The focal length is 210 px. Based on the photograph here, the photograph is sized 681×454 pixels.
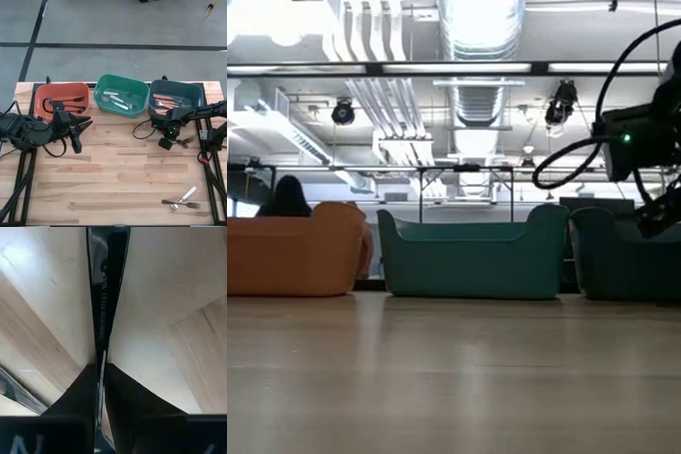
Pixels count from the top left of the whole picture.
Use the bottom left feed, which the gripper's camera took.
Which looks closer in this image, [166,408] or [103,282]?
[166,408]

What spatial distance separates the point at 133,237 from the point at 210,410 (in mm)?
115

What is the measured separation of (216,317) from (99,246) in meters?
0.068

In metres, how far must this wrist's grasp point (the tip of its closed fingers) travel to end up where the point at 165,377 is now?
0.035

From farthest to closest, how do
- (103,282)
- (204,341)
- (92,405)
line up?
1. (204,341)
2. (103,282)
3. (92,405)

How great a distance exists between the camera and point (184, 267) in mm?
95

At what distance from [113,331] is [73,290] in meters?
0.028

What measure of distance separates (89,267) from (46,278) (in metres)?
0.019

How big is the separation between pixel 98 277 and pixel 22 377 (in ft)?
0.211

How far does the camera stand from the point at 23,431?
0.108ft

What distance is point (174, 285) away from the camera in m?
0.098

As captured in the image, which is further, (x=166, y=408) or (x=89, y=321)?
(x=89, y=321)

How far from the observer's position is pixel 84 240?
0.082m

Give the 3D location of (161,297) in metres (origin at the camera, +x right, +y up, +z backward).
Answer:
(0.022, 0.020, -0.099)

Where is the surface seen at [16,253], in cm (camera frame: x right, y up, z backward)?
(-3.9, 3.5, -7.8)

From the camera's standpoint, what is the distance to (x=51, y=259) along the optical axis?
82 millimetres

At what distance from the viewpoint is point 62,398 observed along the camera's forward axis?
6.6 cm

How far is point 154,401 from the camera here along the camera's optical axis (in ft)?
0.230

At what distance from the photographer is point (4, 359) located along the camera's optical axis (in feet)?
0.318

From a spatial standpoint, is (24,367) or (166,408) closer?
(166,408)

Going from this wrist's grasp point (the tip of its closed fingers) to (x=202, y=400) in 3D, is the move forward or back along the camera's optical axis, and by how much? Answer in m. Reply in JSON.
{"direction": "forward", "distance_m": 0.024}

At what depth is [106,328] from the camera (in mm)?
97

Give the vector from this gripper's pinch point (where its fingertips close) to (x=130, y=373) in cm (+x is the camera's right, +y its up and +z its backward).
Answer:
(1.4, 0.0, -0.6)

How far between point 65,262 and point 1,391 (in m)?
0.076

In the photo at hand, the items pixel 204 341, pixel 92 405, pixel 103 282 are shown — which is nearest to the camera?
pixel 92 405

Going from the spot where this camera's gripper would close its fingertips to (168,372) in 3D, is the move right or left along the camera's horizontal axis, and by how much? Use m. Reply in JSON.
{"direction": "right", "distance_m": 0.035}

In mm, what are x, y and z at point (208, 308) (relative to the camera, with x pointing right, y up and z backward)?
(45, 16, -107)
